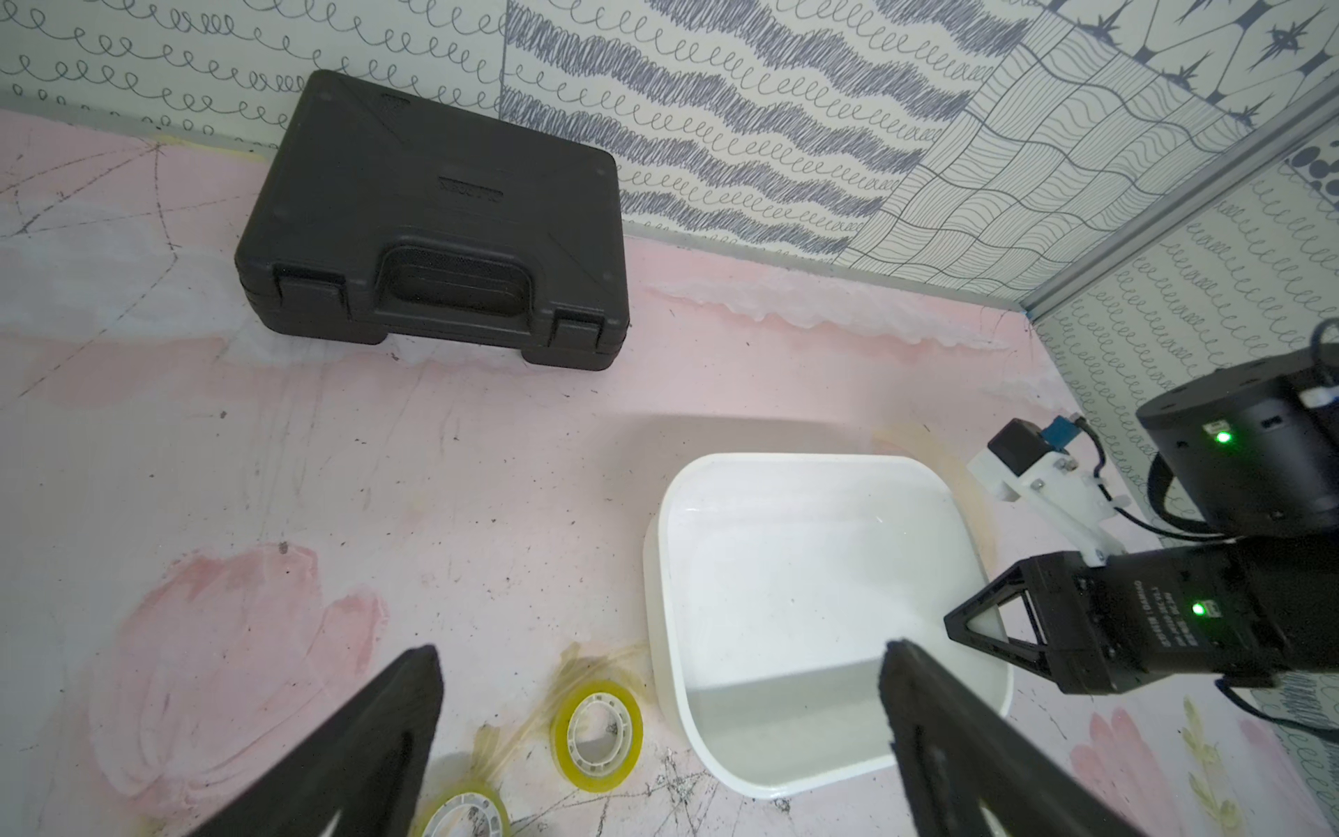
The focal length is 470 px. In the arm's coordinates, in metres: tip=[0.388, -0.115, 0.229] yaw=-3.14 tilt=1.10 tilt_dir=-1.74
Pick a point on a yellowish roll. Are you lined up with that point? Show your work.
Yellowish roll: at (597, 771)
Going straight down, the gripper lands at: (539, 725)
Error right in the picture ≈ 0.031 m
Error up in the picture ≈ -0.019 m
Picture right, in the arm's axes = (cos(yaw), sin(yaw)) = (cos(-3.14), sin(-3.14)) = (-1.000, -0.002)
Picture up, in the arm's axes = (-sin(yaw), cos(yaw)) = (0.002, -1.000)
Move = error right · picture right + error up · picture up = 0.031 · (-1.000, -0.002) + (-0.019) · (0.002, -1.000) = (-0.031, 0.019) m
Goal = tip + move = (0.388, -0.115) + (-0.031, 0.019) = (0.357, -0.096) m
Length of the move = √((-0.031)² + 0.019²) = 0.036 m
Lined up (within 0.02 m)? 0.036 ≥ 0.02, so no
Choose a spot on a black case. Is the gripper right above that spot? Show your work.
Black case: at (434, 222)
Going straight down, the gripper lands at: (539, 725)
Error right in the picture ≈ -0.116 m
Error up in the picture ≈ 0.259 m
Picture right, in the arm's axes = (cos(yaw), sin(yaw)) = (cos(-3.14), sin(-3.14)) = (-1.000, -0.002)
Picture up, in the arm's axes = (-sin(yaw), cos(yaw)) = (0.002, -1.000)
Move = error right · picture right + error up · picture up = -0.116 · (-1.000, -0.002) + 0.259 · (0.002, -1.000) = (0.117, -0.259) m
Goal = tip + move = (0.388, -0.115) + (0.117, -0.259) = (0.505, -0.374) m
Length of the move = √(0.117² + (-0.259)²) = 0.284 m
Lined up (within 0.02 m)? 0.284 ≥ 0.02, so no
